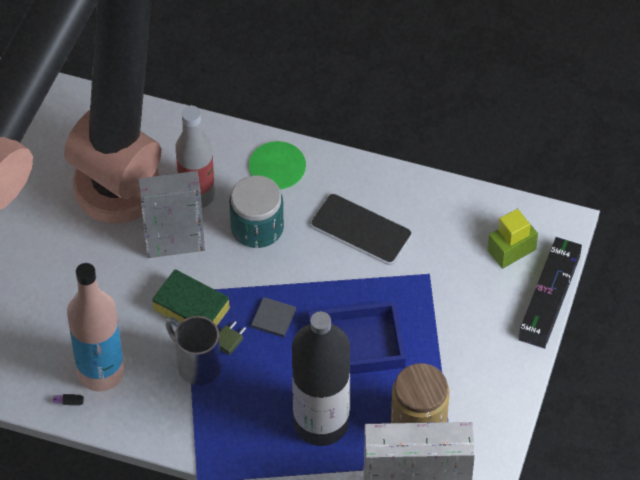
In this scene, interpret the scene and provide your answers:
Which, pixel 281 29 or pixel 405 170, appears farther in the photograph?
pixel 281 29

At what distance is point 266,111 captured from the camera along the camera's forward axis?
200.64 inches

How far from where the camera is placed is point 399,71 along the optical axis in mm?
5150

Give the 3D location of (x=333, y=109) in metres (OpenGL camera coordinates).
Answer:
(0.027, 0.263, -5.099)

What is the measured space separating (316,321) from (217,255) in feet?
1.557

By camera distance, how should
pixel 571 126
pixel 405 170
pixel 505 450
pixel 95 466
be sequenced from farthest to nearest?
pixel 571 126 > pixel 95 466 > pixel 405 170 > pixel 505 450

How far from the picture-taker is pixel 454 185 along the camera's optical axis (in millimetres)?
4252

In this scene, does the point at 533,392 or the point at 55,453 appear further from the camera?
the point at 55,453

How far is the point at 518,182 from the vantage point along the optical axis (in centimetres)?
500.1

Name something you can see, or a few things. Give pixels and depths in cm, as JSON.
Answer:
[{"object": "bottle", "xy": [321, 381], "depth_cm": 380.9}, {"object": "phone", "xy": [361, 229], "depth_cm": 419.5}]

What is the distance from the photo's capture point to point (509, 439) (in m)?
3.990

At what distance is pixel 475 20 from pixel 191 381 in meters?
1.463

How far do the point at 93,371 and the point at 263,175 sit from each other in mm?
493

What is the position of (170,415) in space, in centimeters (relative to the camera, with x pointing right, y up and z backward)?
(-23.7, -27.8, -401.5)

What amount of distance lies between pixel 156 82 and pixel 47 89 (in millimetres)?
1468

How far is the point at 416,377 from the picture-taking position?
153.59 inches

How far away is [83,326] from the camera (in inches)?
152.71

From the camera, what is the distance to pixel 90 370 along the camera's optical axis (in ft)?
13.074
